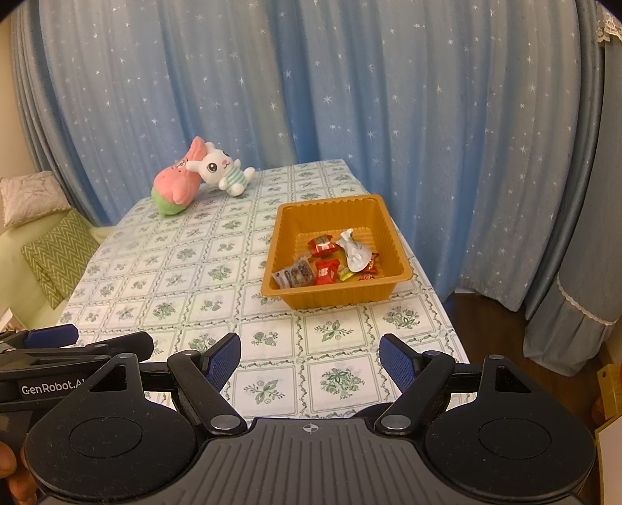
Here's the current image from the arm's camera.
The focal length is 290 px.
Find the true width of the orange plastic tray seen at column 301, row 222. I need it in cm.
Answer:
About 21.4 cm
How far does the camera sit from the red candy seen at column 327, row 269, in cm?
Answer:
About 47.3 cm
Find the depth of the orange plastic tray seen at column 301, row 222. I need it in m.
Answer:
About 0.608 m
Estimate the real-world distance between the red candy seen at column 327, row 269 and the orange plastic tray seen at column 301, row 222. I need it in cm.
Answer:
About 17.3 cm
